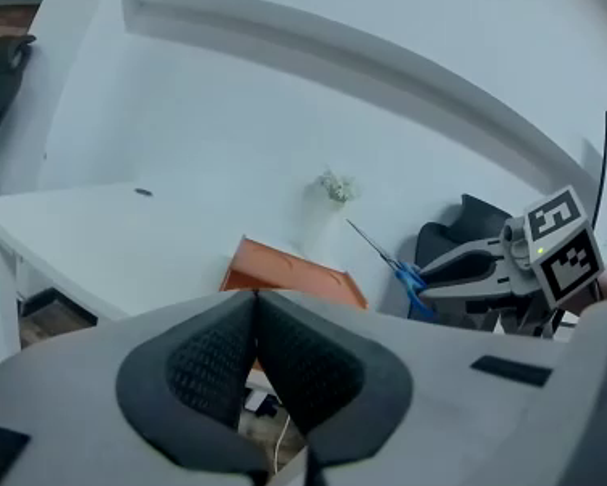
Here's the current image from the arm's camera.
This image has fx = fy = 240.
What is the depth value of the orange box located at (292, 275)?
Depth: 0.467 meters.
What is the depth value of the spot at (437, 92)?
Depth: 0.815 meters.
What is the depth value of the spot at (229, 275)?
Depth: 0.401 meters.
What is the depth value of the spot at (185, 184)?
Depth: 0.816 meters.
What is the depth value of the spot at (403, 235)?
Depth: 0.968 meters.
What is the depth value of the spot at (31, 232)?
Depth: 0.264 meters.
